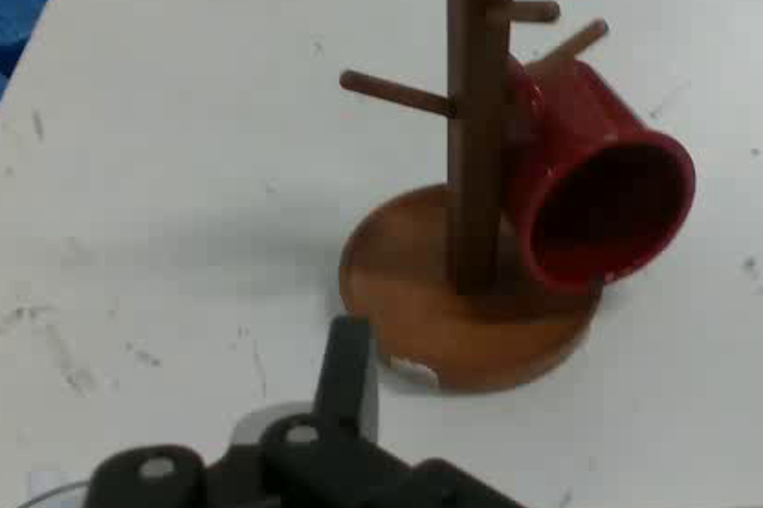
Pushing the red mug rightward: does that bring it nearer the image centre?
no
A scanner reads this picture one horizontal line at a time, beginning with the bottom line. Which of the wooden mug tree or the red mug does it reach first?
the wooden mug tree
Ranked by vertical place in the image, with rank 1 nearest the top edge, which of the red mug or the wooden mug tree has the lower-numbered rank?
the red mug
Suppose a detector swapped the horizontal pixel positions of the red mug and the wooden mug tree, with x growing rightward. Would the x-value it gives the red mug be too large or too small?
too small
